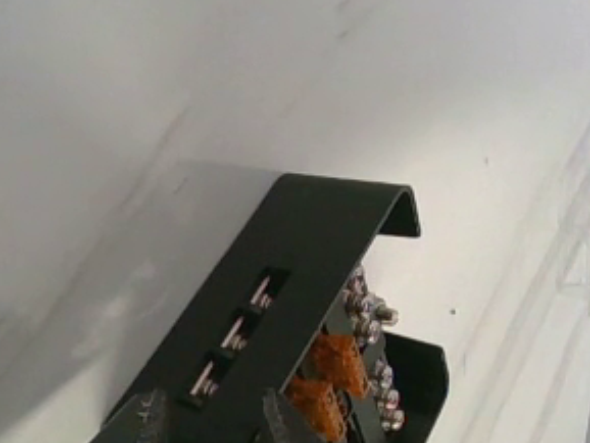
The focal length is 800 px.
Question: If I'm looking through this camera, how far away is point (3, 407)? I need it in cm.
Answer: Approximately 13.5cm

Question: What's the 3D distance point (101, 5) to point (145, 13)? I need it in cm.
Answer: Approximately 1.2cm

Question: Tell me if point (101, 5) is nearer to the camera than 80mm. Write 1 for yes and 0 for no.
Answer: 0

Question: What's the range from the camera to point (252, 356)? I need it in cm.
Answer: Approximately 15.9cm

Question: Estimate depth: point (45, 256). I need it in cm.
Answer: Approximately 13.9cm

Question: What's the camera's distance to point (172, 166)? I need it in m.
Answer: Approximately 0.167m

